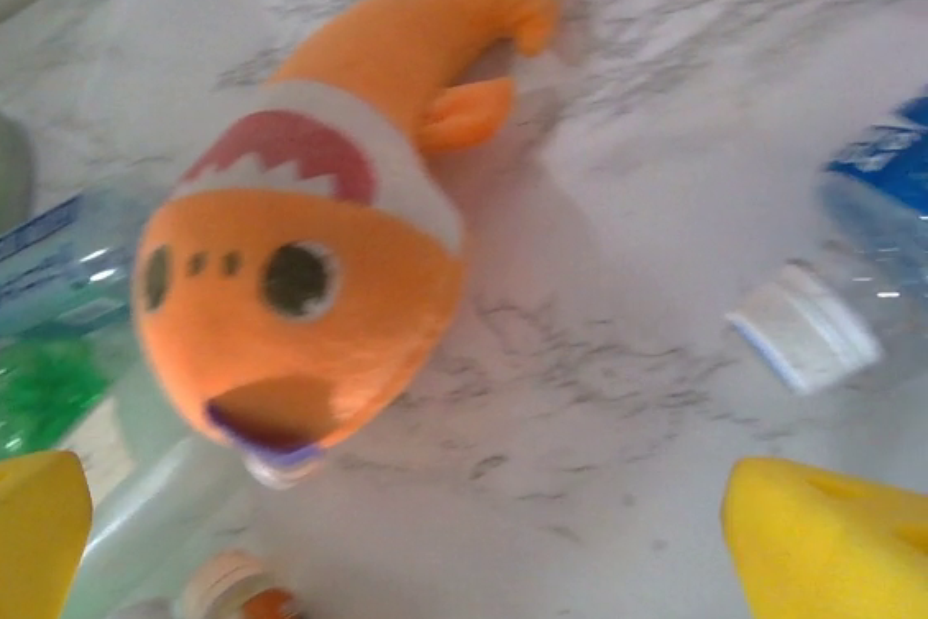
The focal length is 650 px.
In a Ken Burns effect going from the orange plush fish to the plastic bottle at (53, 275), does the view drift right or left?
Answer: left
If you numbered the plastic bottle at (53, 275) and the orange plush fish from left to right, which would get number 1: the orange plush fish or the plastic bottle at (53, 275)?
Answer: the plastic bottle
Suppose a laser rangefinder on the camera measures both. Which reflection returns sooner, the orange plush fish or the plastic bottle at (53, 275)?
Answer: the orange plush fish
